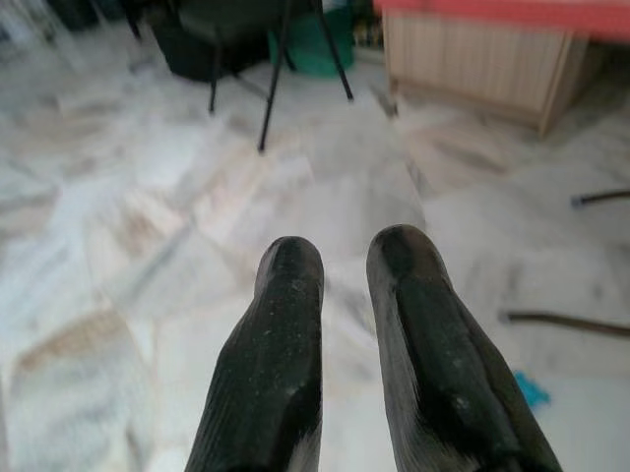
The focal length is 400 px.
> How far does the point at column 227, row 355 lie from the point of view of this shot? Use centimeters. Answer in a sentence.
Relative to the camera, the point at column 227, row 355 sits at a depth of 6.3 cm.
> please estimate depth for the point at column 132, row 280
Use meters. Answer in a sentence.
In camera coordinates, the point at column 132, row 280 has a depth of 1.078 m.
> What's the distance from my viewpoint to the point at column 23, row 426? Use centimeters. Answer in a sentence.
The point at column 23, row 426 has a depth from the camera of 86.0 cm.
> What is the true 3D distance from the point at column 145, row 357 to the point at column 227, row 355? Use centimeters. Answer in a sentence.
The point at column 145, row 357 and the point at column 227, row 355 sit about 97.6 cm from each other.
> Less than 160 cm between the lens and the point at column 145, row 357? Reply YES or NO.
YES
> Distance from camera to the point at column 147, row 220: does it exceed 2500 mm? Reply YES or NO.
NO
